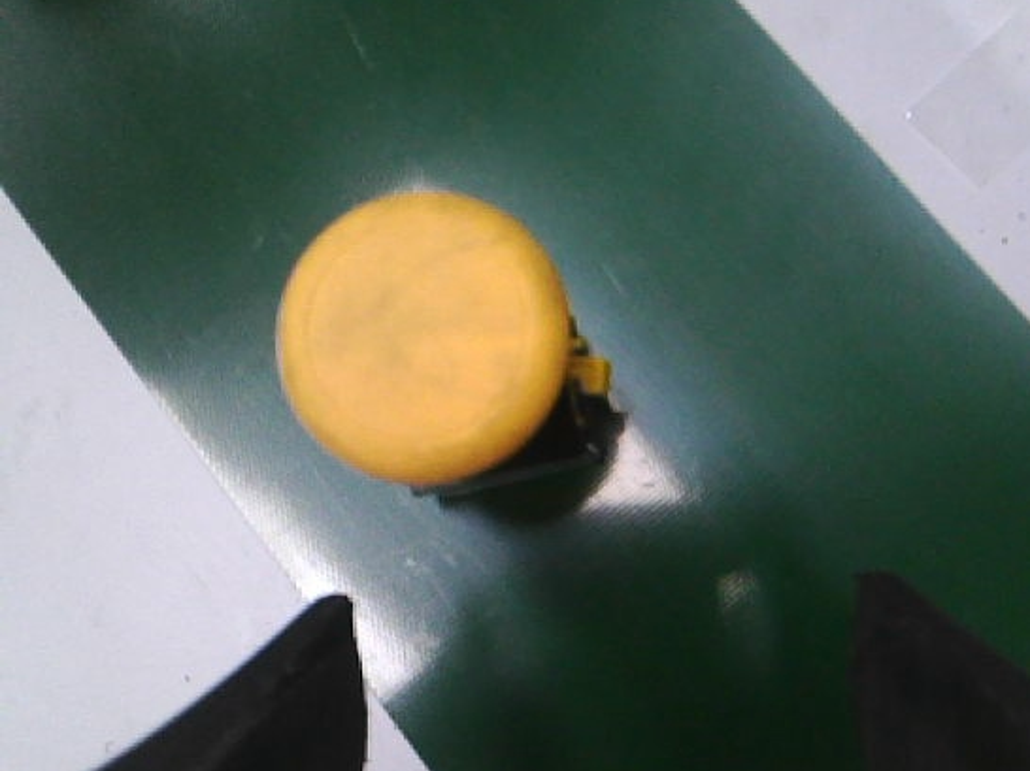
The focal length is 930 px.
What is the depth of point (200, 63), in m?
0.206
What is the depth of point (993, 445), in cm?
18.4
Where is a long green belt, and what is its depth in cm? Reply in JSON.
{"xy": [614, 662], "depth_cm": 18.3}
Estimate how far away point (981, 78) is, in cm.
26.7
